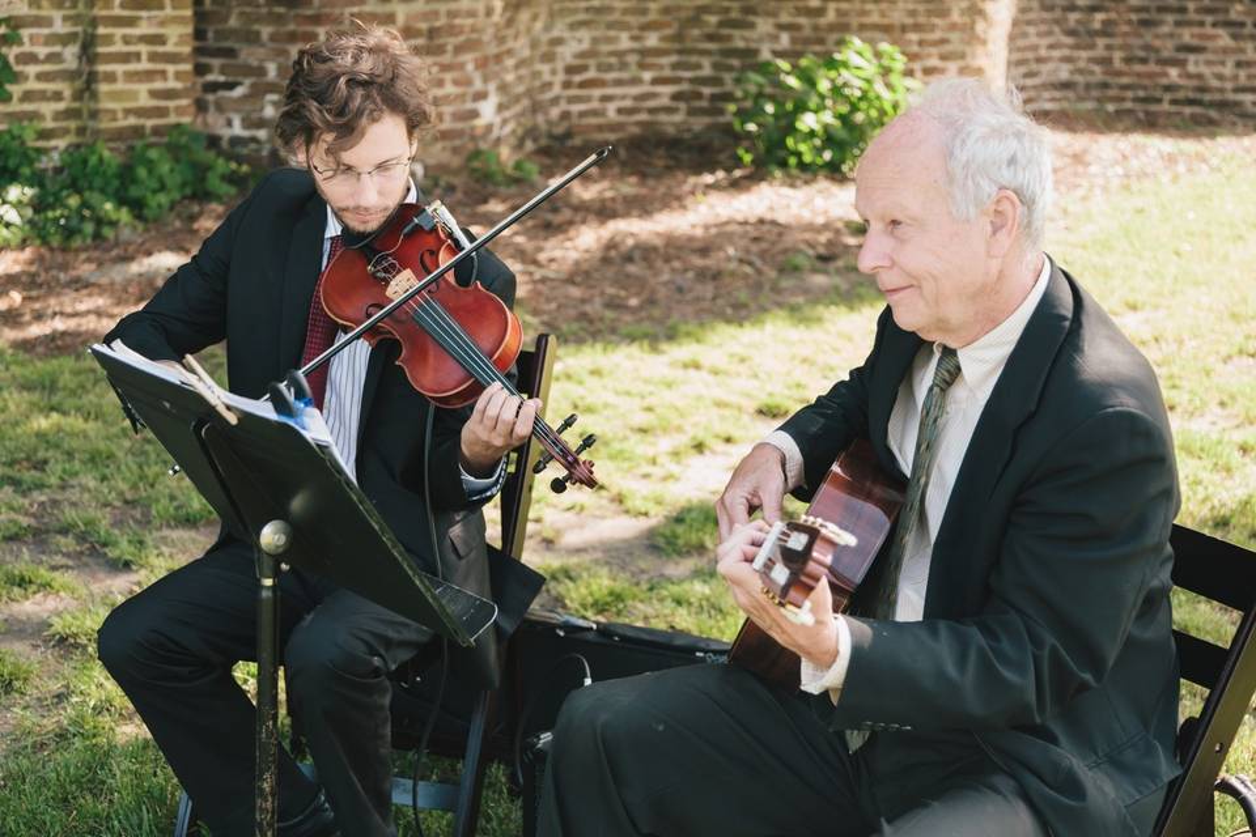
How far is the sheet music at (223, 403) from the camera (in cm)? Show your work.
Endpoints: (91, 346), (353, 470)
Real size ~ 39.7 cm
Apparent size = sqrt((353 - 91)**2 + (470 - 346)**2) = 290 px
Focal length ~ 1560 px
Distance = focal length * real size / apparent size = 1560 * 39.7 / 290 = 213.6 cm
